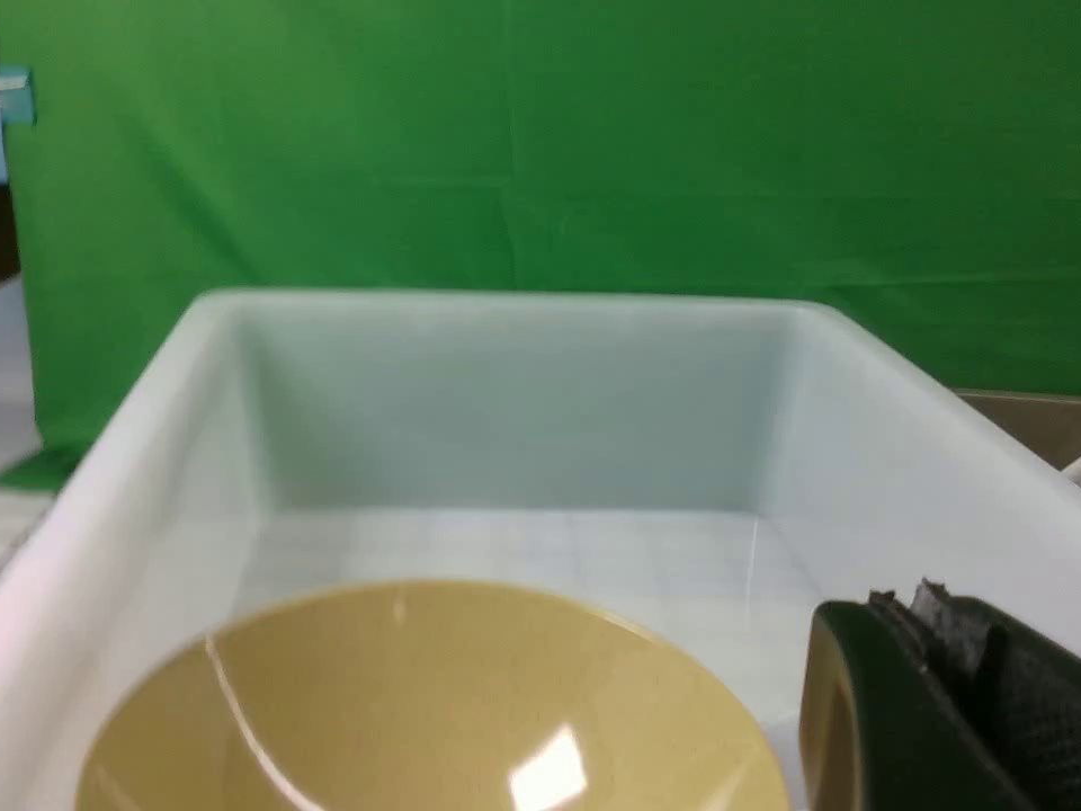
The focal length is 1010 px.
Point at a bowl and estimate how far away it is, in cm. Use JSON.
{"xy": [425, 694], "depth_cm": 41.1}
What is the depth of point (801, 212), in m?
0.670
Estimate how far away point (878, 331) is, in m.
0.704
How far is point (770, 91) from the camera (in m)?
0.640
